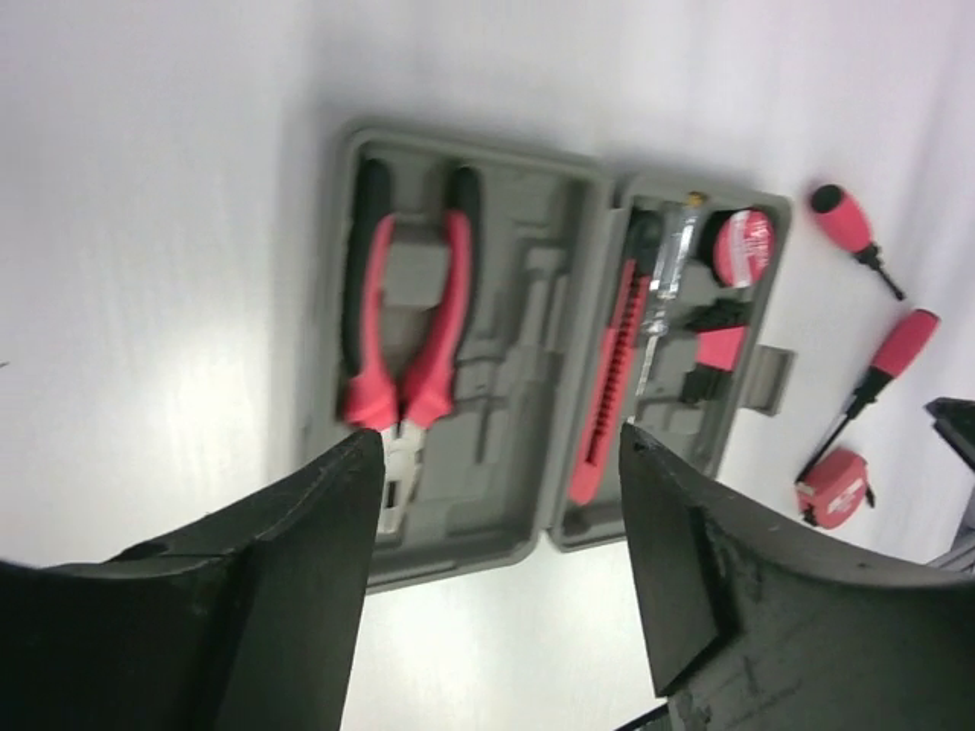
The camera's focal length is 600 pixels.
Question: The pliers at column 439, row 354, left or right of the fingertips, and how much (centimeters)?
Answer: Left 2.5 centimeters.

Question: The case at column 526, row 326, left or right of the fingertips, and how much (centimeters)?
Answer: Right 1.2 centimeters.

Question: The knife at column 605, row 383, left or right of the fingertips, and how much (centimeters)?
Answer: Right 5.4 centimeters.

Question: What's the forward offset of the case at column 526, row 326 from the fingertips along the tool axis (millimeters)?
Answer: 106 millimeters.

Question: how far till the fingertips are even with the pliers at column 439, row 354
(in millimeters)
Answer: 80 millimeters.

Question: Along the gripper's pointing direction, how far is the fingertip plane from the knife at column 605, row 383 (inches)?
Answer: 4.3 inches.

